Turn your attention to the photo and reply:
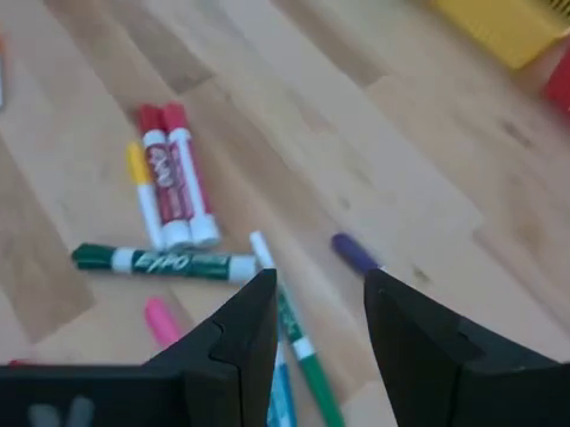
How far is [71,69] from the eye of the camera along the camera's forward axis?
0.327 metres

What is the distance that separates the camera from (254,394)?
0.068 meters

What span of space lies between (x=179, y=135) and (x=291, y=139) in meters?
0.087

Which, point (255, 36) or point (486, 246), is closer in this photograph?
point (486, 246)

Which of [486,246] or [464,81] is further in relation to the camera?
[464,81]

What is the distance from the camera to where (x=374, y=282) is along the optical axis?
95mm

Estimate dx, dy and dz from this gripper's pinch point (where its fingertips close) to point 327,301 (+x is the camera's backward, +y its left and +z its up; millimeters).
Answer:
(-155, -19, -42)

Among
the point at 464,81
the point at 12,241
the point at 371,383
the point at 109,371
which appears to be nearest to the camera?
the point at 109,371

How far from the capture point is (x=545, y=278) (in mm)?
279

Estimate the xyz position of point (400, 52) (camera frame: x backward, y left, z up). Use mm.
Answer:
(-354, -107, 148)

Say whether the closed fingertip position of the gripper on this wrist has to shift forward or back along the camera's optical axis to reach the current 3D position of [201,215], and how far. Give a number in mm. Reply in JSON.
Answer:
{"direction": "forward", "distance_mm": 157}

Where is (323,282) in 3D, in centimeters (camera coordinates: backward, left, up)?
(-26.9, -2.7, -4.9)

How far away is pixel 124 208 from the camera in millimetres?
282

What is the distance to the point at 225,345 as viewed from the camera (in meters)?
0.063

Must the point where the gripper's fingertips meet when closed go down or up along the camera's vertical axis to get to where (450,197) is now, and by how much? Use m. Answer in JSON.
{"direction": "up", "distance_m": 0.032}

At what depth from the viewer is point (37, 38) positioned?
1.108 ft

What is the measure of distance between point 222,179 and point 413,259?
15.4cm

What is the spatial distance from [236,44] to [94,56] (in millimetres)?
125

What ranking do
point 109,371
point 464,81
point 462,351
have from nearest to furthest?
point 109,371 < point 462,351 < point 464,81

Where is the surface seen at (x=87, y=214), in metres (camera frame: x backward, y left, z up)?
(-0.279, 0.144, -0.001)

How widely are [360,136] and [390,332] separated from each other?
25.2cm

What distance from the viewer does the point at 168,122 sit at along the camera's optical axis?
29.6cm

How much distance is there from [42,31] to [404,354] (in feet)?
1.331

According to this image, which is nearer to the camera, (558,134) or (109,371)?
(109,371)

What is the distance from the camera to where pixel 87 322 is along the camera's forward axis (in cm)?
25.0

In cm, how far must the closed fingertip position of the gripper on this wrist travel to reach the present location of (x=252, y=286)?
2.5

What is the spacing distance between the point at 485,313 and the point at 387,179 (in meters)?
0.119
